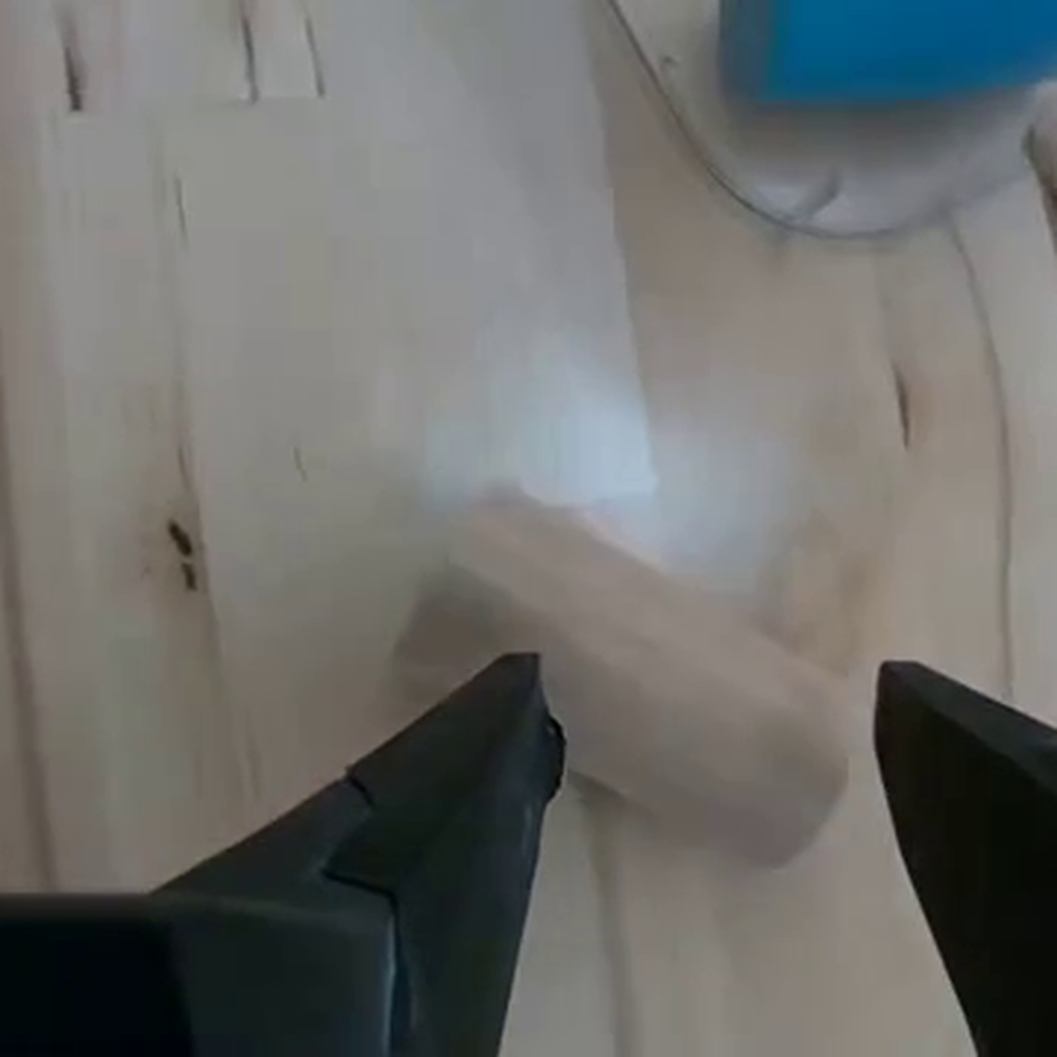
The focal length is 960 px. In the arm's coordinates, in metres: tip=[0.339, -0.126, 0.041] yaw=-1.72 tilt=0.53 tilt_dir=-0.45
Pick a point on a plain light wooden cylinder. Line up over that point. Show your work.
Plain light wooden cylinder: pixel (703, 717)
Going straight down, the gripper lands at: (662, 687)
Offset right in the image ≈ 0.006 m
Offset up in the image ≈ -0.004 m
Image right, in the arm's axes = (cos(yaw), sin(yaw)) = (cos(-1.72), sin(-1.72)) = (-0.149, -0.989)
Image up, in the arm's axes = (-sin(yaw), cos(yaw)) = (0.989, -0.149)
Move = offset right · image right + offset up · image up = 0.006 · (-0.149, -0.989) + (-0.004) · (0.989, -0.149) = (-0.005, -0.005) m
Target = tip + move = (0.339, -0.126) + (-0.005, -0.005) = (0.334, -0.131) m
Distance to move = √((-0.005)² + (-0.005)²) = 0.007 m
Lined up already (within 0.02 m)? 0.007 < 0.02, so yes
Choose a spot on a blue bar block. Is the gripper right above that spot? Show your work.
Blue bar block: pixel (826, 54)
Going straight down, the gripper lands at: (662, 687)
Offset right in the image ≈ 0.021 m
Offset up in the image ≈ 0.092 m
Image right, in the arm's axes = (cos(yaw), sin(yaw)) = (cos(-1.72), sin(-1.72)) = (-0.149, -0.989)
Image up, in the arm's axes = (-sin(yaw), cos(yaw)) = (0.989, -0.149)
Move = offset right · image right + offset up · image up = 0.021 · (-0.149, -0.989) + 0.092 · (0.989, -0.149) = (0.088, -0.034) m
Target = tip + move = (0.339, -0.126) + (0.088, -0.034) = (0.427, -0.160) m
Distance to move = √(0.088² + (-0.034)²) = 0.094 m
Lined up (within 0.02 m)? 0.094 ≥ 0.02, so no
